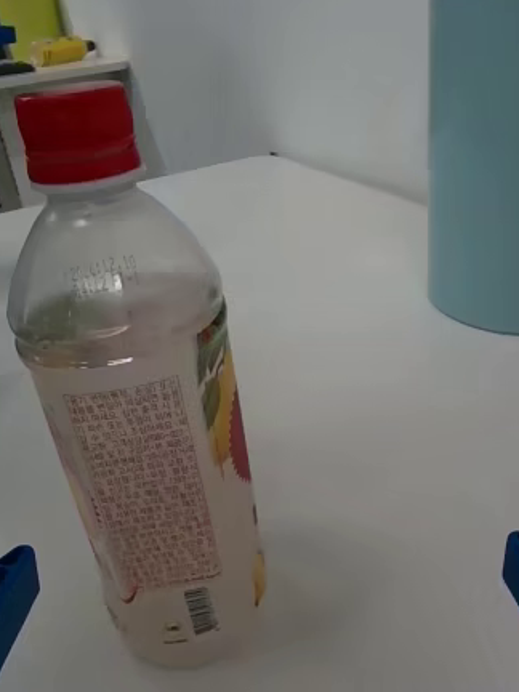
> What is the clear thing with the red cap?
A plastic drink bottle
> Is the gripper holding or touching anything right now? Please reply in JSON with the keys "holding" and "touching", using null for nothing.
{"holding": null, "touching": null}
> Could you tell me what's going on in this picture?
A clear plastic bottle with a red cap and a printed label stands on a white surface, with a smooth light blue object to the right and blue gripper tips at the lower edges.
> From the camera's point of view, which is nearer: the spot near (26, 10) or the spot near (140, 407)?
spot near (140, 407)
